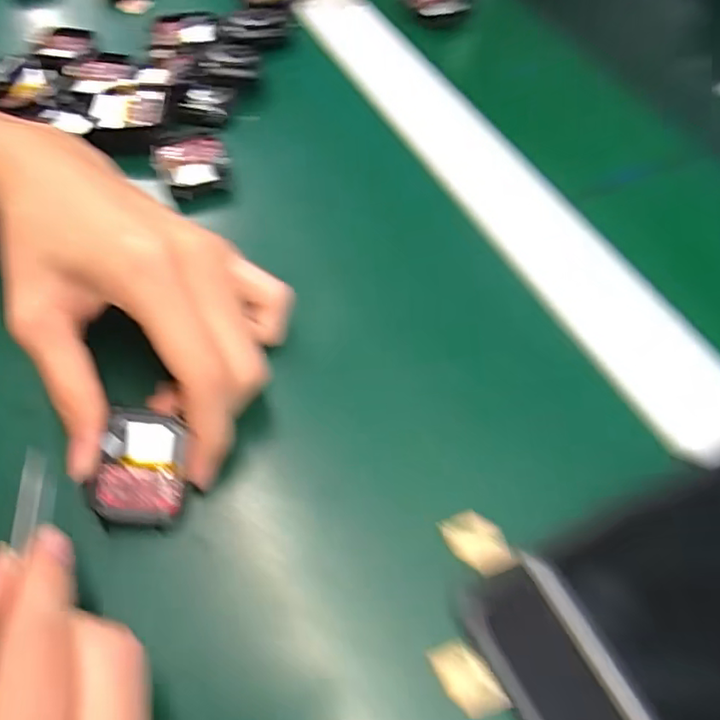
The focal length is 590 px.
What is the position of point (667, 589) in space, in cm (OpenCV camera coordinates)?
(9.8, 7.7, 22.3)

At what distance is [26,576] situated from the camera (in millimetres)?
161

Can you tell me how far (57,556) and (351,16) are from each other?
0.398 metres

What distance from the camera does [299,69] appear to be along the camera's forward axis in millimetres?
363

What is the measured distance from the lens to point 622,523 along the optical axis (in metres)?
0.234

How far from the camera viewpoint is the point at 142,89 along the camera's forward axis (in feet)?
1.076

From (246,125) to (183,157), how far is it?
49 millimetres

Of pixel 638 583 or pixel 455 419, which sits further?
pixel 455 419

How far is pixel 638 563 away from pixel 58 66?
404 millimetres

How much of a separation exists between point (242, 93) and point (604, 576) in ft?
1.012

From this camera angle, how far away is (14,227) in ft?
0.701

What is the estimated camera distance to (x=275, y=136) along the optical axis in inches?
13.78

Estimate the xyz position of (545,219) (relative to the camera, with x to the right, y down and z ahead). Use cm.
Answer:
(8.5, -6.9, 31.8)

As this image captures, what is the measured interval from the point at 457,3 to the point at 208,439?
1.158ft

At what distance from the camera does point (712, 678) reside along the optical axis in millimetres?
210

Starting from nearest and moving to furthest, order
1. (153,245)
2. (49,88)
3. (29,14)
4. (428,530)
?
1. (153,245)
2. (428,530)
3. (49,88)
4. (29,14)

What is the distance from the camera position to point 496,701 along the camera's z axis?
20.9 centimetres

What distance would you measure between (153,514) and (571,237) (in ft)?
0.759

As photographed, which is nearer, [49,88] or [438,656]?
[438,656]

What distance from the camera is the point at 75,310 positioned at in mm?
216

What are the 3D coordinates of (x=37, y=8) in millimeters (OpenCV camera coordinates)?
(-250, -272, 417)

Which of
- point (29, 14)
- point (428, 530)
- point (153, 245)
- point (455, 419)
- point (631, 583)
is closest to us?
point (153, 245)

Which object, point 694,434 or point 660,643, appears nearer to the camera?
point 660,643
